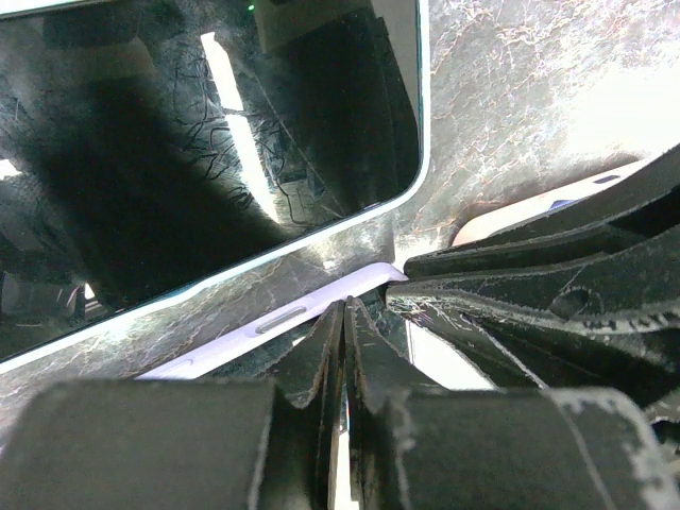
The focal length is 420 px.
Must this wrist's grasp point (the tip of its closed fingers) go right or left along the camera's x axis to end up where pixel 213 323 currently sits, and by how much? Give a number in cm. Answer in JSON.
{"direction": "left", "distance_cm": 4.3}

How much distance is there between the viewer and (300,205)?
123 millimetres

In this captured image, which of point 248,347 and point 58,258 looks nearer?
point 58,258

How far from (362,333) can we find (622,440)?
81 mm

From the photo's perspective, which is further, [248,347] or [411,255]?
[411,255]

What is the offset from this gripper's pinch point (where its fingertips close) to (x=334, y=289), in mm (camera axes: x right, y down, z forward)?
(-3, -7, 6)

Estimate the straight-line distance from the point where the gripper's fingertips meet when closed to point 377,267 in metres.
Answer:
0.02

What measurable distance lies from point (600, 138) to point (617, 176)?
0.94 inches

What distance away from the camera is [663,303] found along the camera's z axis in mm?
69

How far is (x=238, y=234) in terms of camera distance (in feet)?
0.39

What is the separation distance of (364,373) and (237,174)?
0.201 ft

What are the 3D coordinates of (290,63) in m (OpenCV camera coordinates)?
(-0.014, -0.048, 0.103)

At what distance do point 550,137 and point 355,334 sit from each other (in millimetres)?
138

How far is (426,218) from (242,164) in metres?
0.09

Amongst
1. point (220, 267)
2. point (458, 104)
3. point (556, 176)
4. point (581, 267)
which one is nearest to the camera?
point (581, 267)

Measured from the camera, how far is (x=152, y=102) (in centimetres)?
9.2

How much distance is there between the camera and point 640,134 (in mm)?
220

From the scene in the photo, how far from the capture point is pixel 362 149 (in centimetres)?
12.5

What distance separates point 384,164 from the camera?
132 mm

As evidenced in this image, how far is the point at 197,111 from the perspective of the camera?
0.10m

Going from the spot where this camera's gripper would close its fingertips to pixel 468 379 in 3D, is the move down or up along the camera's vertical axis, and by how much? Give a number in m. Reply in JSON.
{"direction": "down", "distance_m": 0.052}

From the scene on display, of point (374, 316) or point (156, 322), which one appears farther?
point (374, 316)

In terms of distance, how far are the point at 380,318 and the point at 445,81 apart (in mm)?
93

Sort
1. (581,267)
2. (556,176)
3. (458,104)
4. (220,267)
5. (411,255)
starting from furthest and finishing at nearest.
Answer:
(556,176)
(411,255)
(458,104)
(220,267)
(581,267)

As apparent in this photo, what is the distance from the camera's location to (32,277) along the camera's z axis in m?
0.10

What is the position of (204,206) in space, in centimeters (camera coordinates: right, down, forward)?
(-3.7, -1.3, 10.9)

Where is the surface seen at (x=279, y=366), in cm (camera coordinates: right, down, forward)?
(-1.4, 2.3, 8.8)
